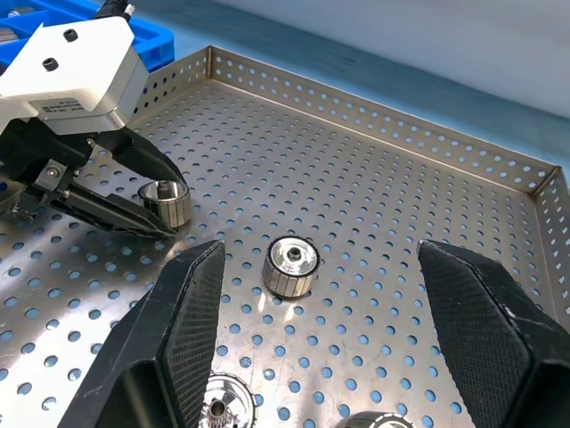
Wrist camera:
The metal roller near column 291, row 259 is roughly 3.2 cm across.
